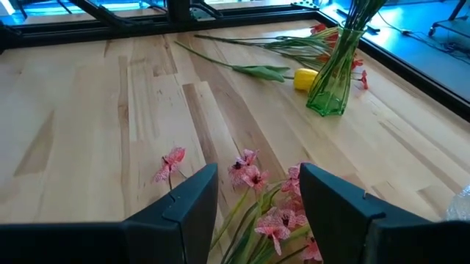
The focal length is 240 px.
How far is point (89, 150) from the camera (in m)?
0.301
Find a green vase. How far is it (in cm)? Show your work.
Pixel: (328, 94)
Edges: (323, 116), (345, 28)
Apparent size = √((345 - 323)² + (116 - 28)²) = 91 px
Actual size ≈ 12.5 cm
Distance = focal length × actual size / apparent size = 240 × 12.5 / 91 = 33.0 cm
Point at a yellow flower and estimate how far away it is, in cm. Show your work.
Pixel: (305, 74)
Edges: (303, 89), (306, 69)
Apparent size = √((306 - 303)² + (89 - 69)²) = 20 px
Actual size ≈ 3.5 cm
Distance = focal length × actual size / apparent size = 240 × 3.5 / 20 = 42.0 cm
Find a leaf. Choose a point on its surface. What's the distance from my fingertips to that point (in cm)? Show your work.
Where the fingertips would meet: at (263, 173), depth ≈ 10.9 cm
Leaf: at (268, 73), depth ≈ 42.8 cm
Forward = object depth - fingertip depth = 42.8 - 10.9 = 31.9 cm
Right of the fingertips ≈ 4.1 cm
Down from the fingertips ≈ -12.5 cm
Distance = √(forward² + right² + down²) = √(31.9² + 4.1² + (-12.5)²) = 34.5 cm
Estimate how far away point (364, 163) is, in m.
0.303
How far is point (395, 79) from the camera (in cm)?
45.3
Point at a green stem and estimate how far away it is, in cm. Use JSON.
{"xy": [185, 47], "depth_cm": 51.3}
